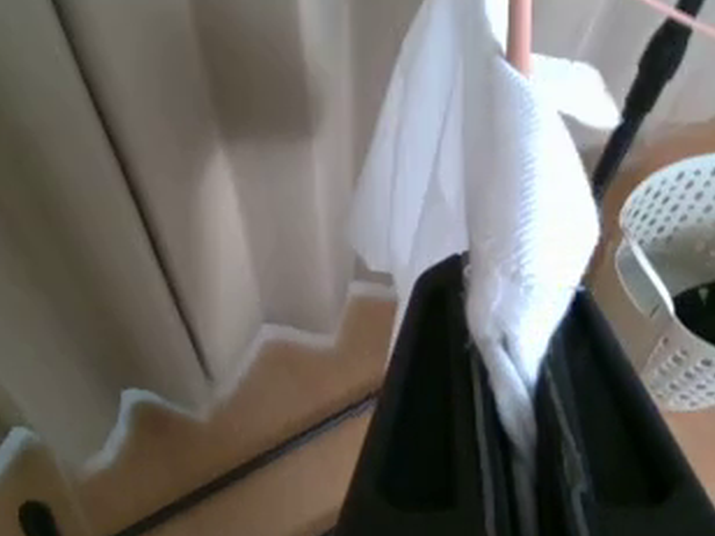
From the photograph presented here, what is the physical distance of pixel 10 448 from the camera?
117.2 centimetres

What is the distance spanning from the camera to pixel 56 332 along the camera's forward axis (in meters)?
0.97

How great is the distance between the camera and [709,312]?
1.27m

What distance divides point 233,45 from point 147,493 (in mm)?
794

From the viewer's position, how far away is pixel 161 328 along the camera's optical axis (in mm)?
1032

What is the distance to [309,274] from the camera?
1.20 m

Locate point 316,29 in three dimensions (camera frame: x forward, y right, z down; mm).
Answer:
(788, -38, -241)

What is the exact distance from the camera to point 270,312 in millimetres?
1316

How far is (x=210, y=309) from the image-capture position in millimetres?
1088

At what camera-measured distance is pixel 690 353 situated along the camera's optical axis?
109.2cm

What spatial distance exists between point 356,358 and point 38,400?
541 mm

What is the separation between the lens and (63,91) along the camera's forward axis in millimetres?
660

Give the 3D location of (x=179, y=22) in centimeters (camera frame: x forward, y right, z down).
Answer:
(69.1, -15.2, -21.4)

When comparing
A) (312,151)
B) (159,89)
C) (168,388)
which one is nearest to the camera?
(159,89)

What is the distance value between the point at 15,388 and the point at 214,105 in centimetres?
47.7

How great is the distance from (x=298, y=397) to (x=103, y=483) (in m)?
0.34

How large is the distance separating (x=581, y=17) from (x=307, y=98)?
39.5cm

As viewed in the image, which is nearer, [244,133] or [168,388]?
[244,133]

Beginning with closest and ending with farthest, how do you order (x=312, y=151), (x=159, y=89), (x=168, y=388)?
(x=159, y=89) → (x=312, y=151) → (x=168, y=388)

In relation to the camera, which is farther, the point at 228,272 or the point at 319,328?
the point at 319,328

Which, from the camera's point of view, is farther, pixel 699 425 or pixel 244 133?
pixel 699 425

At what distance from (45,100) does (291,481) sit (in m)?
0.80

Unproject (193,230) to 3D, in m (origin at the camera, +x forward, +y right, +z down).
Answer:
(0.929, -0.191, -0.043)
